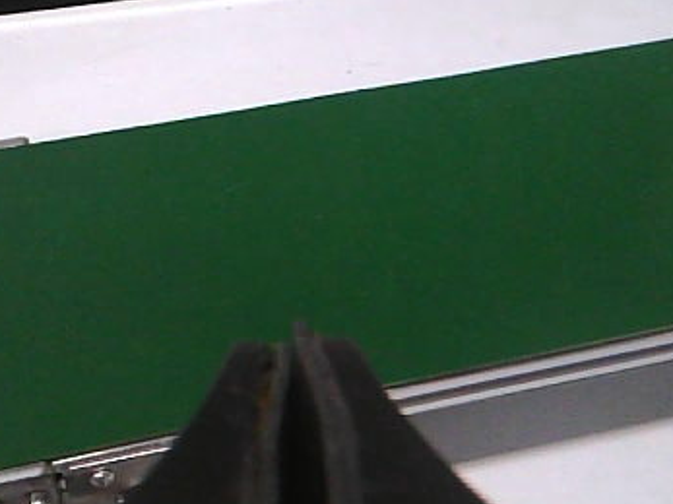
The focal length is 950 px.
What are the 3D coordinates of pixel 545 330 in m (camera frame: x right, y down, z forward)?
(0.075, 0.028, 0.352)

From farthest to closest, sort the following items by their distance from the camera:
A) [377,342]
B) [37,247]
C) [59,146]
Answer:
[59,146] > [37,247] > [377,342]

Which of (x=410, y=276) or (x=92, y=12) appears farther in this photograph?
(x=92, y=12)

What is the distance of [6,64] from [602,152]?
0.333m

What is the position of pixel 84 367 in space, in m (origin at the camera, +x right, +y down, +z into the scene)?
(-0.089, 0.041, 0.337)

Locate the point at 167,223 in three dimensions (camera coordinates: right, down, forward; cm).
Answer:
(-6.8, -1.1, 37.8)

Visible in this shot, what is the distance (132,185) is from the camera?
390mm

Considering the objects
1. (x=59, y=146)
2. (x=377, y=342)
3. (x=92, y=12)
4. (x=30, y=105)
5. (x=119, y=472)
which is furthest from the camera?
(x=92, y=12)

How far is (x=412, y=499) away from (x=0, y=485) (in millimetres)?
263

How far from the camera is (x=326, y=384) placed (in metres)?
0.102

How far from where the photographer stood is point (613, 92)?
1.413ft

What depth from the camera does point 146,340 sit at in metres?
0.345

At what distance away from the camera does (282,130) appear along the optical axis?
412mm

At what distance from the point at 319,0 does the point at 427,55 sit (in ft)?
0.265

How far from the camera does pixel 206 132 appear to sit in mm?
410

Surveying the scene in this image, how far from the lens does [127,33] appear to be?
55.4cm

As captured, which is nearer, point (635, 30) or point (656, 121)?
point (656, 121)

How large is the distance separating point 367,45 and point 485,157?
0.575 ft

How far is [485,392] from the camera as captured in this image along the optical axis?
0.351 metres

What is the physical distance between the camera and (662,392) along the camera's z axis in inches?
15.30

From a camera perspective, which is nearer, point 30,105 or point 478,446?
point 478,446

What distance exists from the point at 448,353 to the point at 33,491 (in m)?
0.149
